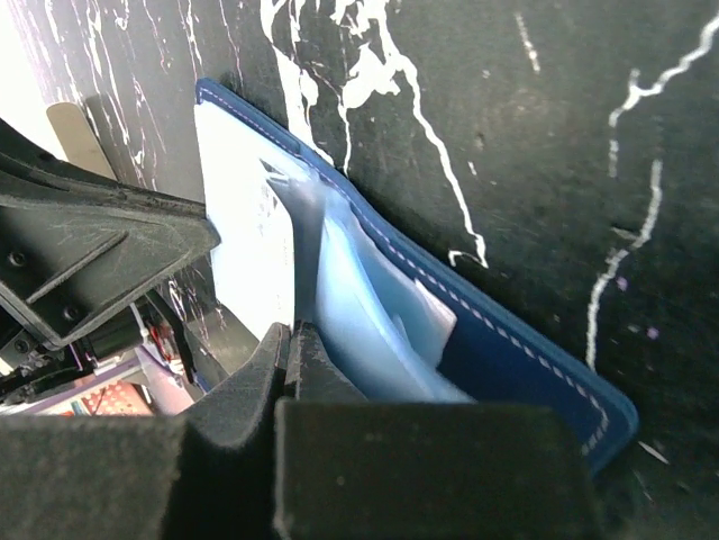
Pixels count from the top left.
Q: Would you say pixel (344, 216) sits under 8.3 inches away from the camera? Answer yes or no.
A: Yes.
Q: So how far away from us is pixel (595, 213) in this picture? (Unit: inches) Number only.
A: 3.1
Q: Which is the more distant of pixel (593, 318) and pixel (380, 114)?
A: pixel (380, 114)
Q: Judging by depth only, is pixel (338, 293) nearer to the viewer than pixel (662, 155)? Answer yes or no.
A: No.
